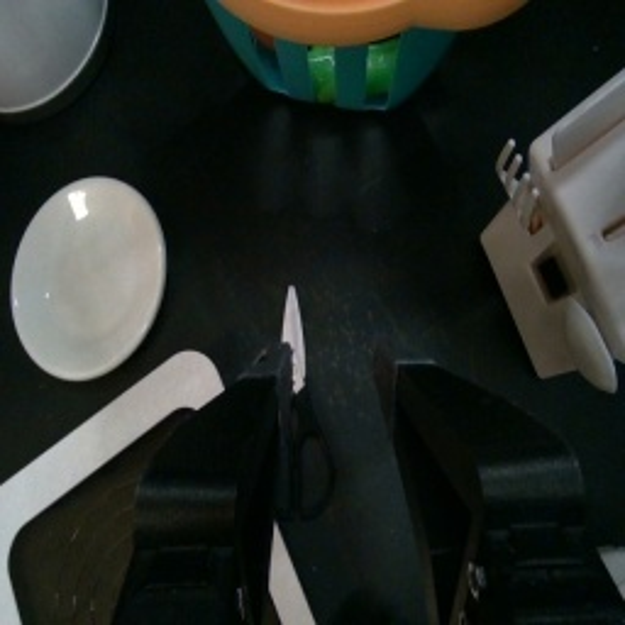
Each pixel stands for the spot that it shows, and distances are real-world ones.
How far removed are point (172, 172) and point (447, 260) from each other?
193 mm

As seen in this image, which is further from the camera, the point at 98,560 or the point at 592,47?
the point at 592,47

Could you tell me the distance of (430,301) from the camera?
0.783 feet

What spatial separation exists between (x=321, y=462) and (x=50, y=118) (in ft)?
0.892

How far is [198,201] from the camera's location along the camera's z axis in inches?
10.33

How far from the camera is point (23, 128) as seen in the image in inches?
11.14

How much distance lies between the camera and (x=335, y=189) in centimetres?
25.8

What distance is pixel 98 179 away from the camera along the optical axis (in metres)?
0.253

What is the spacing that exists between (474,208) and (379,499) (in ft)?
0.492

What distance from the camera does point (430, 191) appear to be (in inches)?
9.96

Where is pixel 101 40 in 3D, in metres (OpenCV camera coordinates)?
(-0.153, -0.149, 0.276)

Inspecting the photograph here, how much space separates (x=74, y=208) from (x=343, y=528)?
22.8 cm

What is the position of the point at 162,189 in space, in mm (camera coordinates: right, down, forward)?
(-104, -65, 266)

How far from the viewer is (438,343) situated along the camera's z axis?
0.766 ft

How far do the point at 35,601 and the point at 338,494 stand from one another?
0.178 m

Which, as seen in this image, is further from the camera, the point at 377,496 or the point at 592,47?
the point at 592,47

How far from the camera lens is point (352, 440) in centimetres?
22.6

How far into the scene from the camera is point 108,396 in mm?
239

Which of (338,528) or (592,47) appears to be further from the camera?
(592,47)

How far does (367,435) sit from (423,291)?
0.076m

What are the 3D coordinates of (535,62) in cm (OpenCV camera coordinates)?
(15.8, -13.3, 26.7)
